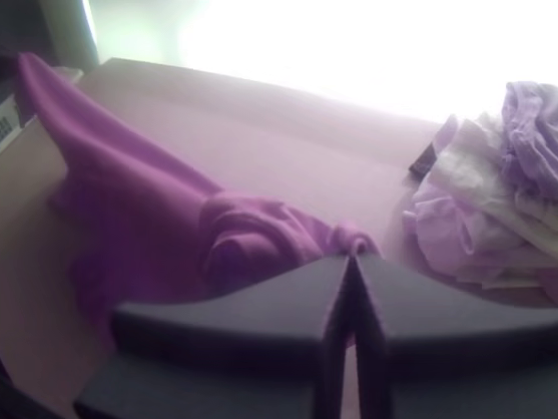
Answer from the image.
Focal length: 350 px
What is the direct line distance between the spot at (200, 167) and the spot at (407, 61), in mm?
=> The real-world distance between the spot at (200, 167) and the spot at (407, 61) is approximately 428 mm.
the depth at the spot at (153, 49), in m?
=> From the lens, the spot at (153, 49) is about 0.938 m away.
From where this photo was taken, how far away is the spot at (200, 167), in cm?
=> Relative to the camera, the spot at (200, 167) sits at a depth of 51.3 cm.
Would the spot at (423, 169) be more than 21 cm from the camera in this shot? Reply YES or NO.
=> YES
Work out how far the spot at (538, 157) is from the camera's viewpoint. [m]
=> The spot at (538, 157) sits 0.241 m from the camera.
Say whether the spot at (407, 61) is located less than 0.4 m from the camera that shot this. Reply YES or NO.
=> NO
